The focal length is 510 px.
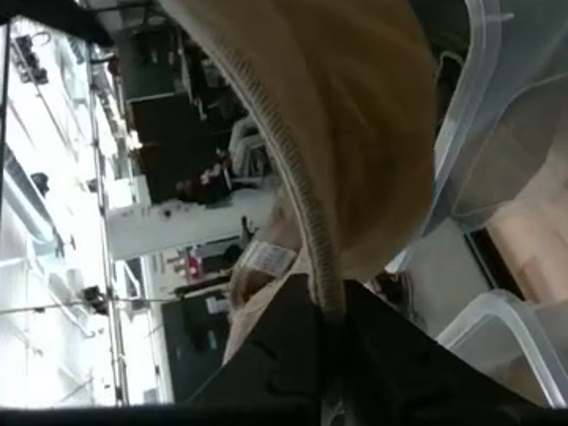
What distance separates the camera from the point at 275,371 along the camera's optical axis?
6.7cm

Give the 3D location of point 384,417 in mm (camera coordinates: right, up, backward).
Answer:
(13, -27, -68)

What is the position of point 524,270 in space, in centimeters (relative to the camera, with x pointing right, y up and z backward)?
(22.5, -5.4, -47.6)

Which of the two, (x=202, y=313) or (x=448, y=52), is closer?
(x=448, y=52)

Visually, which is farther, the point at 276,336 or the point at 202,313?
the point at 202,313

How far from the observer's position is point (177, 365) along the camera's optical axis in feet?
10.101

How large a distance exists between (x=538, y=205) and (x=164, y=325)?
299.6cm

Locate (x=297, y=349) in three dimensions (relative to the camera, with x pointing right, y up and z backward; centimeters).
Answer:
(0.2, -1.9, -7.3)

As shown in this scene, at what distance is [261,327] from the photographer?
0.081 m

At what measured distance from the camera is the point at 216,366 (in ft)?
10.033

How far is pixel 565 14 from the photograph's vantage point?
0.821 ft

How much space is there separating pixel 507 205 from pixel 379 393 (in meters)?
0.369

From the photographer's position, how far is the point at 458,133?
26.9cm

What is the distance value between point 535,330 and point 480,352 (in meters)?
0.101

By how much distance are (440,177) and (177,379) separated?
301.6cm

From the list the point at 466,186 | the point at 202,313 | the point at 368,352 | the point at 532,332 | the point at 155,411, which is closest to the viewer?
the point at 155,411

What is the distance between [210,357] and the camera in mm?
3083

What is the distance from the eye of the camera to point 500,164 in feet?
1.110

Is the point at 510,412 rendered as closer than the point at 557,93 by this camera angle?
Yes

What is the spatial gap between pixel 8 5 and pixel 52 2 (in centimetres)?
1.3

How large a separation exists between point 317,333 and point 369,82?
0.057 m

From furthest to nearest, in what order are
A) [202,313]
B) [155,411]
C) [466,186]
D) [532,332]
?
[202,313]
[466,186]
[532,332]
[155,411]

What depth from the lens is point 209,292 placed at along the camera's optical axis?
10.683ft
